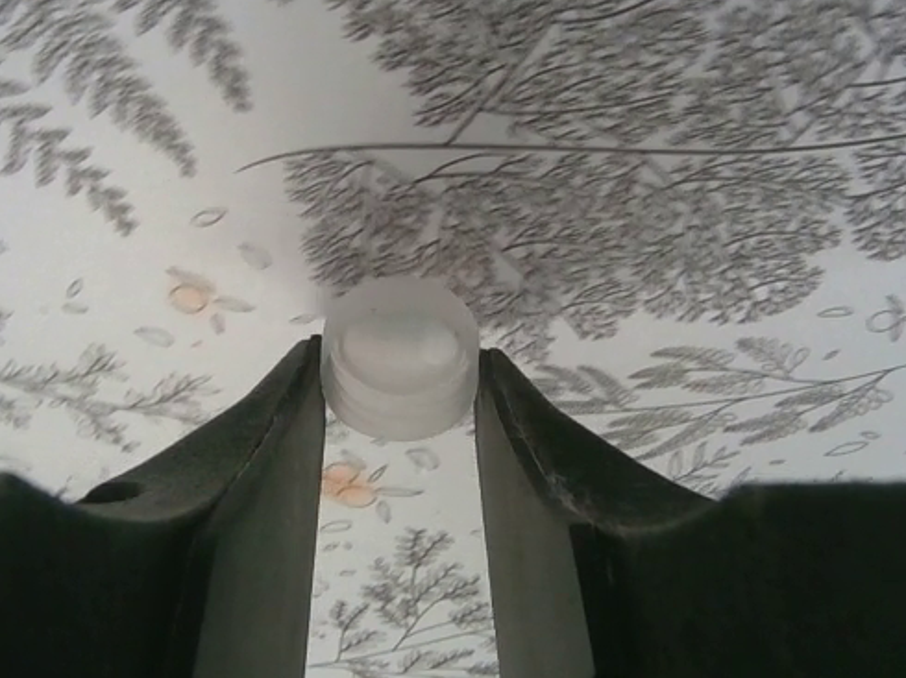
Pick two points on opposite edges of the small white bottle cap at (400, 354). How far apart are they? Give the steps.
Real size ≈ 3.2 cm
Edges: (400, 278), (400, 438)
Apparent size = 438 − 278 = 160 px
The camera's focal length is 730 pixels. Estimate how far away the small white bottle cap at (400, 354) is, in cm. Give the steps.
Depth = focal length × real size ÷ apparent size = 730 × 3.2 ÷ 160 = 14.6 cm
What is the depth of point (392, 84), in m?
0.128
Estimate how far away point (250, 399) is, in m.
0.109
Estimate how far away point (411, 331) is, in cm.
14.3
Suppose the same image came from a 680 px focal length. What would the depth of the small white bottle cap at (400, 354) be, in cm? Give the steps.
Depth = focal length × real size ÷ apparent size = 680 × 3.2 ÷ 160 = 13.6 cm
